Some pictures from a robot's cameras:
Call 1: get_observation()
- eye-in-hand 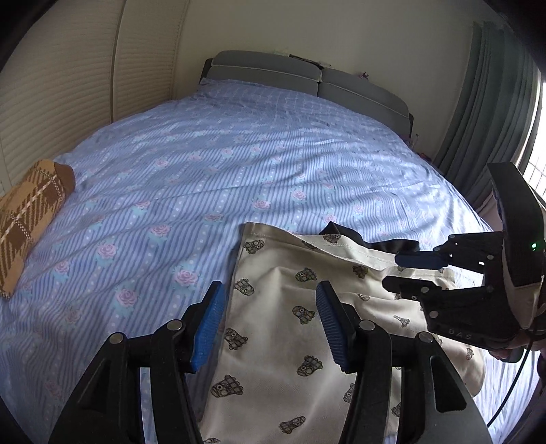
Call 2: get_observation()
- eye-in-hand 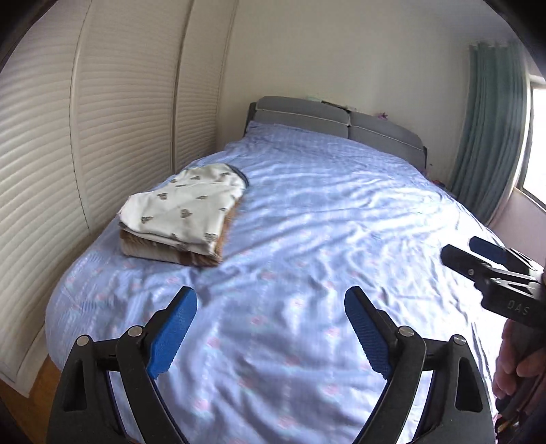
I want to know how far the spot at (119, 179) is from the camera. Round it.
0.94 m.
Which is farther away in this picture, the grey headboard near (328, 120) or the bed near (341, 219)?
The grey headboard.
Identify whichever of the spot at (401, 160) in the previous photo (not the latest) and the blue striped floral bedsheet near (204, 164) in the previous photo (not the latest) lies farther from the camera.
The spot at (401, 160) in the previous photo (not the latest).
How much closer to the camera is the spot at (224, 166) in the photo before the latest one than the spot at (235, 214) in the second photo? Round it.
0.10 m.
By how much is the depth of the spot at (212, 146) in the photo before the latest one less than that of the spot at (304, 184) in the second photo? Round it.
0.23 m.
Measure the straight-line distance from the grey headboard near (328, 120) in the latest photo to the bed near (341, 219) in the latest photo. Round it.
1.65 m.
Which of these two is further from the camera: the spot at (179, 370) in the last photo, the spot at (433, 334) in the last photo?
The spot at (433, 334) in the last photo.
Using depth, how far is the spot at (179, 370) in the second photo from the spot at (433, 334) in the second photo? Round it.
0.39 m.
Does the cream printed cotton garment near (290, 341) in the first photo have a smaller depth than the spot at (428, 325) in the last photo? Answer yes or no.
Yes.
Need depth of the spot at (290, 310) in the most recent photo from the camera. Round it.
0.27 m.
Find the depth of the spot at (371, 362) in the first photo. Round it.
0.05 m.
